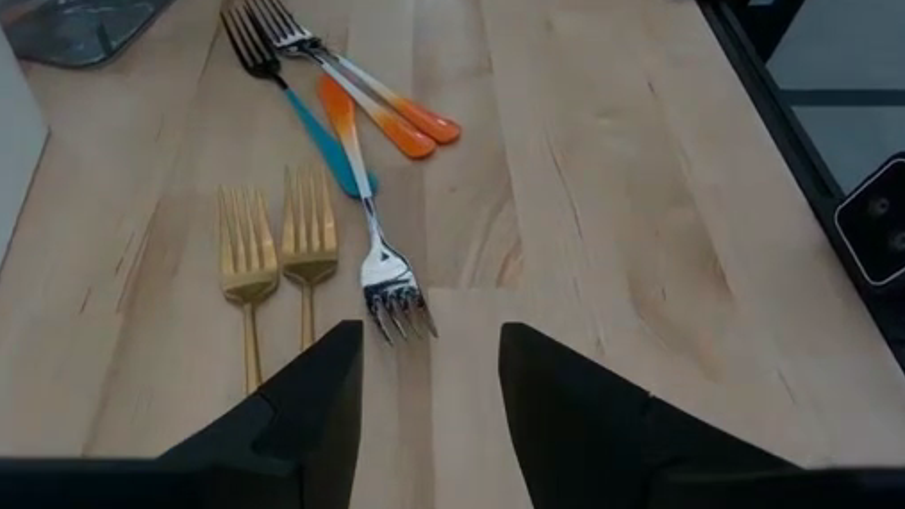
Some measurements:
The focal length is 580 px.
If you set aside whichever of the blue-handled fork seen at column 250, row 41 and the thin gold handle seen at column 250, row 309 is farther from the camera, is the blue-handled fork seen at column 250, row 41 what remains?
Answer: No.
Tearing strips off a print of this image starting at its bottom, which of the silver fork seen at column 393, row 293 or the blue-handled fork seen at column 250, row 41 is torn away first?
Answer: The silver fork.
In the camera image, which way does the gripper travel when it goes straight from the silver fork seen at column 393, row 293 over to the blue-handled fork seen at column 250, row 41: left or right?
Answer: Left.
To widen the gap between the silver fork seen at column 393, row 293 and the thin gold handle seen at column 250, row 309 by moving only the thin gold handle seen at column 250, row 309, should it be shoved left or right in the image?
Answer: Left.
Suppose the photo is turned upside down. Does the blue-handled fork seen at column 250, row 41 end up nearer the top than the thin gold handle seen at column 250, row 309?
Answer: No.
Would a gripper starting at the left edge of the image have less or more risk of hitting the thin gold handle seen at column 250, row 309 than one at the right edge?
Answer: More.
